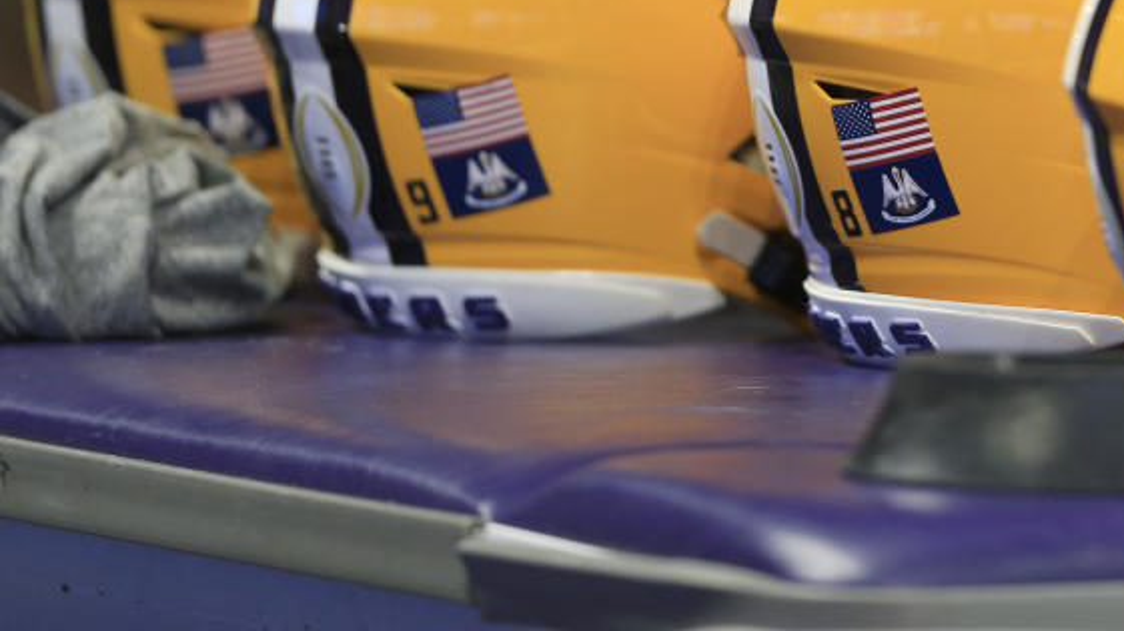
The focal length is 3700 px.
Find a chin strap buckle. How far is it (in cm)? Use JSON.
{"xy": [760, 257], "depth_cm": 152.8}
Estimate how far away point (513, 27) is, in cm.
149.5
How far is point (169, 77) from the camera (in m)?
1.640
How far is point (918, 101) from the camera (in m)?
1.368
